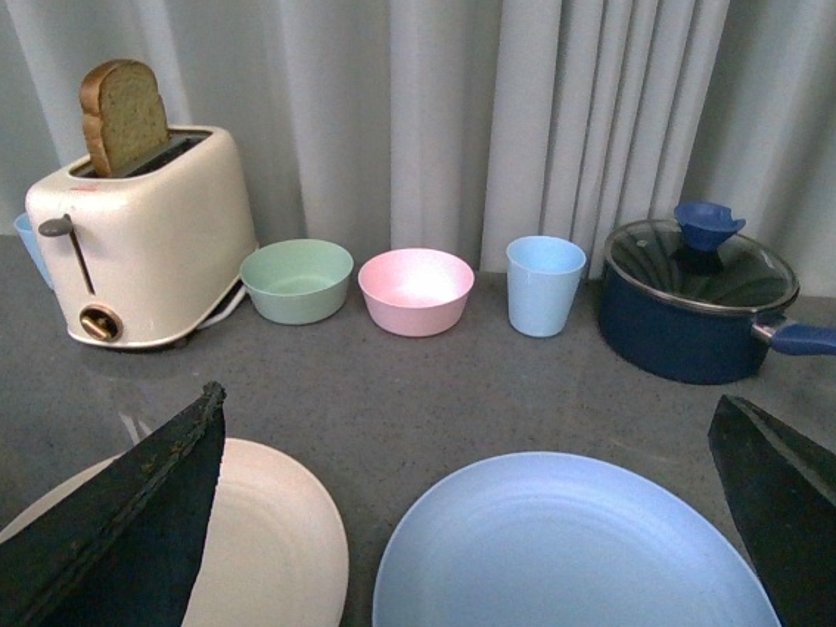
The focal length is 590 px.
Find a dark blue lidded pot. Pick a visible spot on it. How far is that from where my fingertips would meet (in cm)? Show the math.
Where the fingertips would meet: pixel (460, 412), depth ≈ 10.0 cm
Dark blue lidded pot: pixel (698, 295), depth ≈ 48.6 cm
Forward = object depth − fingertip depth = 48.6 − 10.0 = 38.6 cm
Right of the fingertips ≈ 22.8 cm
Down from the fingertips ≈ -0.9 cm
Distance = √(forward² + right² + down²) = √(38.6² + 22.8² + (-0.9)²) = 44.8 cm
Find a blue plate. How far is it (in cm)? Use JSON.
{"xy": [575, 546], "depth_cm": 38.0}
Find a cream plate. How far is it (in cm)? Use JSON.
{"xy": [273, 546], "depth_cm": 36.9}
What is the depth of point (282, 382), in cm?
51.9
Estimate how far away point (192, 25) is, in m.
0.595
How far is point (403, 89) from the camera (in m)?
0.587
